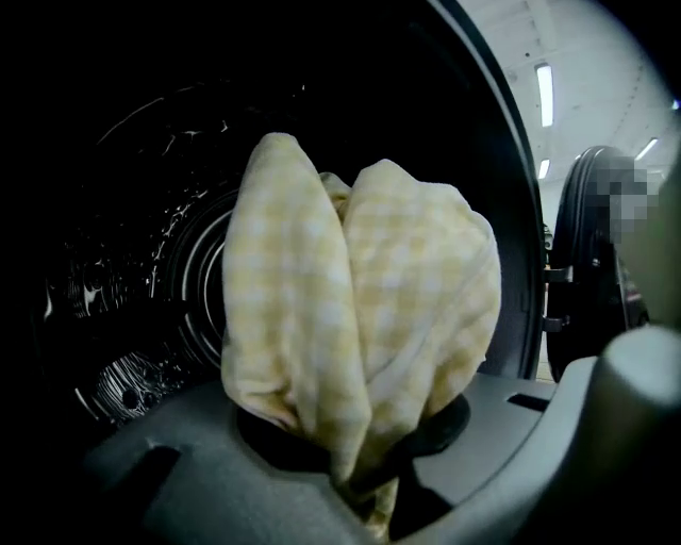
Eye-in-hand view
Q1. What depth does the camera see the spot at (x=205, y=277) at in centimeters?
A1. 31.4 cm

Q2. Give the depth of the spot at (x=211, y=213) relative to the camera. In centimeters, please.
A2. 29.0 cm

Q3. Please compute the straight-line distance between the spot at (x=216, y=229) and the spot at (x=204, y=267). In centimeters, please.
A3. 9.5 cm

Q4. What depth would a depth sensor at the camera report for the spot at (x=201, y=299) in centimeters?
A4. 30.4 cm

